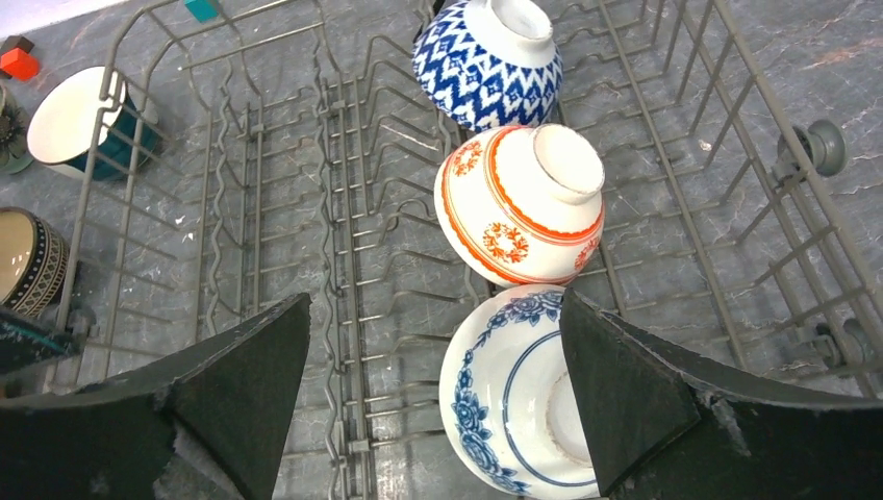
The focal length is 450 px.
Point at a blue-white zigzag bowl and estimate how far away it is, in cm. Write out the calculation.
Pixel: (486, 63)
Edge pixels: (412, 66), (562, 66)
Span in the image = 562 − 412 = 150 px
True span ≈ 10.1 cm
Distance = focal length × true span / span in the image = 450 × 10.1 / 150 = 30.3 cm
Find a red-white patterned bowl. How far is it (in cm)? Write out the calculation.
Pixel: (521, 204)
Edge pixels: (435, 212), (603, 200)
Span in the image = √((603 − 435)² + (212 − 200)²) = 168 px
True span ≈ 9.5 cm
Distance = focal length × true span / span in the image = 450 × 9.5 / 168 = 25.4 cm
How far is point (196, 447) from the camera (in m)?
0.079
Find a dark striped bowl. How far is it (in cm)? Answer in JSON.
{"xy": [26, 260], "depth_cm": 36.9}
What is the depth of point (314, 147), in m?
0.412
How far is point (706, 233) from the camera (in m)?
0.299
